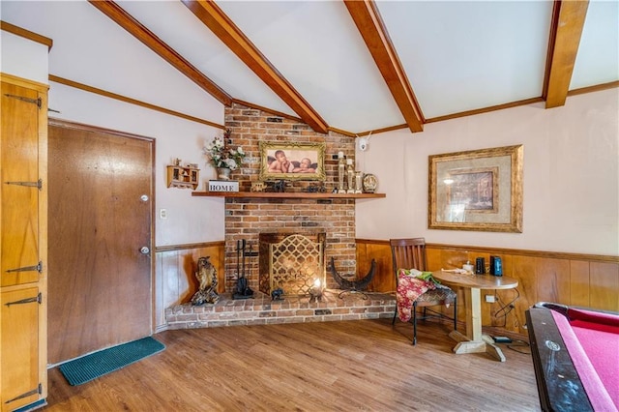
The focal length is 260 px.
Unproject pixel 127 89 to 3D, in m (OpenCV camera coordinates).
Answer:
(-1.88, -1.20, 2.70)

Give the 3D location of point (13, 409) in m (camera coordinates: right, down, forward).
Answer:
(-1.95, 1.34, 1.73)

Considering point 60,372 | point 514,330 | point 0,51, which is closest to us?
point 0,51

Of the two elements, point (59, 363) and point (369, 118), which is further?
point (369, 118)

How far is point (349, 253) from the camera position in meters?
3.88

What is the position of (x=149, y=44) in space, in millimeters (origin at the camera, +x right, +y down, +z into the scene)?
(-1698, -1718, 2781)

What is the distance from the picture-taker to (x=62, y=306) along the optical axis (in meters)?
2.34

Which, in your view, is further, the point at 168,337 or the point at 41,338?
the point at 168,337

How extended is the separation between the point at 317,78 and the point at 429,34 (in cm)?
117

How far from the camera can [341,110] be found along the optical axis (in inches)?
133

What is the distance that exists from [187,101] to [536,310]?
378cm

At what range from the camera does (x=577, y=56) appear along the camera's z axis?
6.99 ft

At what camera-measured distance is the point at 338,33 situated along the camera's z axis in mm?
2316

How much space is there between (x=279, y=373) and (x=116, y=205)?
7.35 ft

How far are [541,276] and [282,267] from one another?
279cm

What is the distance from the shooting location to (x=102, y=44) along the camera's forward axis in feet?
8.12

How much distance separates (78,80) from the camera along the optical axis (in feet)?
7.85

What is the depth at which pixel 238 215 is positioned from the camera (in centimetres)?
367

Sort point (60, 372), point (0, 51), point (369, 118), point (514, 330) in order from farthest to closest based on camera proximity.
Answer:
point (369, 118)
point (514, 330)
point (60, 372)
point (0, 51)

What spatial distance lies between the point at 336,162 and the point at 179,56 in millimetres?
2317

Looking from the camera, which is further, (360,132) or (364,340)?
(360,132)

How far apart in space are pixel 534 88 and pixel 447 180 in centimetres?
116

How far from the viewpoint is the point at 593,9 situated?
5.83 feet
